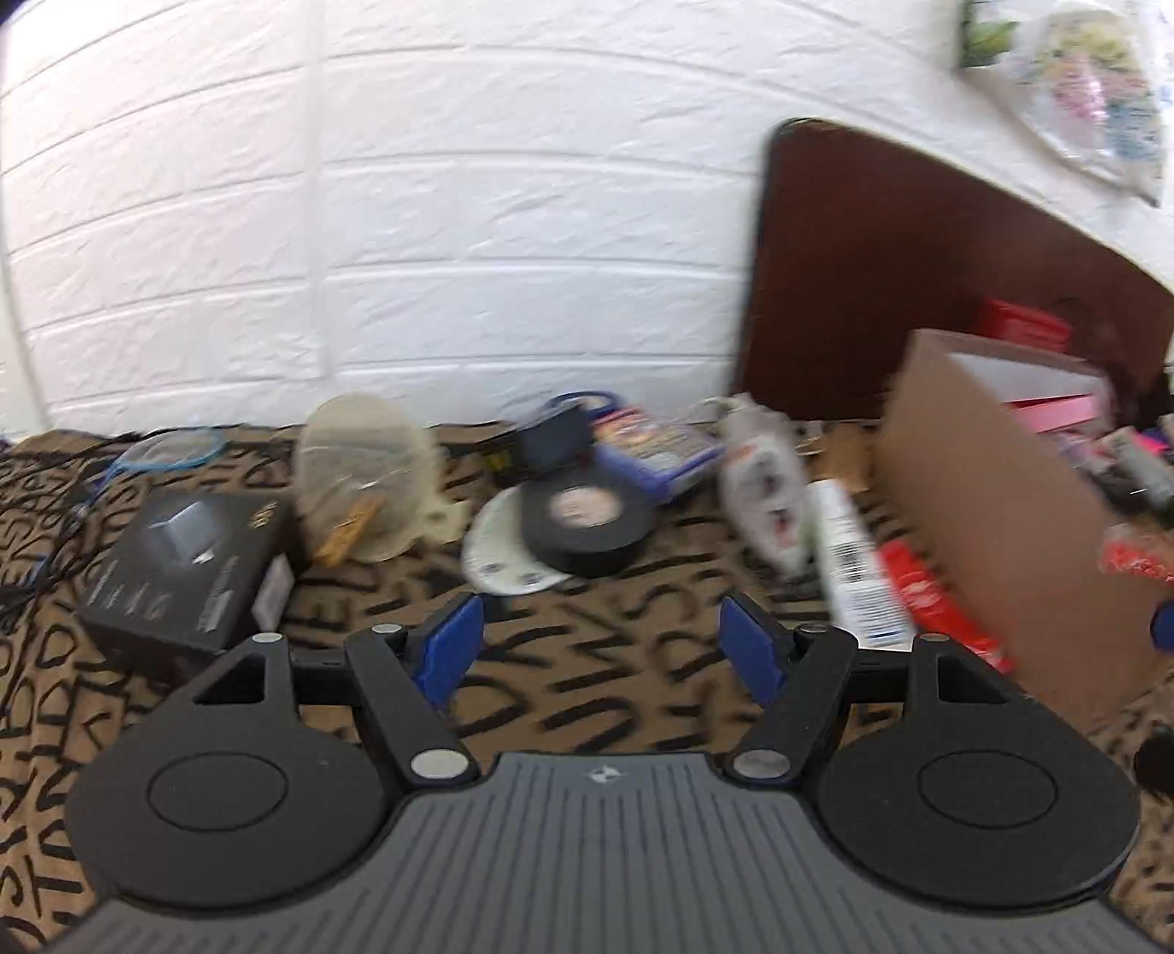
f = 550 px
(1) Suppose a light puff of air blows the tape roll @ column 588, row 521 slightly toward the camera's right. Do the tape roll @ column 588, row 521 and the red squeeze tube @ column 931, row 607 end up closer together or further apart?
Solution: closer together
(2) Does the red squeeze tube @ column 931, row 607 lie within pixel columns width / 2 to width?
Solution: yes
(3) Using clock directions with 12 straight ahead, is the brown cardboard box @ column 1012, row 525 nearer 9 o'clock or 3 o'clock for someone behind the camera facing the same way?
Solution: 3 o'clock
